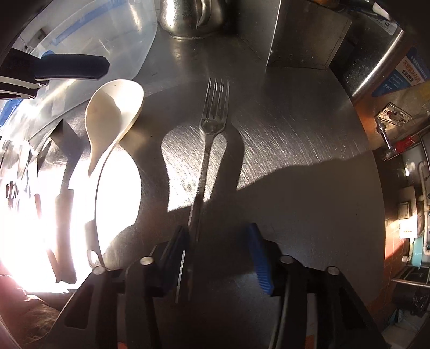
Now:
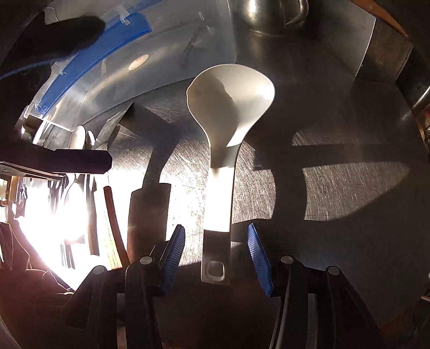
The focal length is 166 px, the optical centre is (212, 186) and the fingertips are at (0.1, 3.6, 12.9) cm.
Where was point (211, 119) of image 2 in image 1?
[101, 131]
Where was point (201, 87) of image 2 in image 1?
[97, 104]
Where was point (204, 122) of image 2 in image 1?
[94, 135]
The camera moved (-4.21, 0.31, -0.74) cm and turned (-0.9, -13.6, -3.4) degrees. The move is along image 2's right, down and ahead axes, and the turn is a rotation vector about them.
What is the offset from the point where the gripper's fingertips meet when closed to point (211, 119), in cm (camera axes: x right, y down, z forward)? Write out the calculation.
Same point in image 1: (101, 131)
Lens distortion: too large to triangulate
Depth ≈ 13.2 cm
Right of the camera ≈ 0.0 cm
Down from the camera ≈ -5.6 cm
Offset = (right, down, depth) - fingertips = (0.0, -5.6, 13.2) - (0.1, 3.6, 12.9) = (-0.1, -9.2, 0.3) cm
Between the fingers? no
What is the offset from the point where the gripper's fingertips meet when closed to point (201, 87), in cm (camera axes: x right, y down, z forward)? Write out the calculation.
Same point in image 1: (97, 104)
Lens distortion: too large to triangulate
Depth ≈ 12.8 cm
Right of the camera ≈ -1.0 cm
Down from the camera ≈ -8.8 cm
Offset = (right, down, depth) - fingertips = (-1.0, -8.8, 12.8) - (0.1, 3.6, 12.9) = (-1.1, -12.4, -0.1) cm
Between the fingers? no
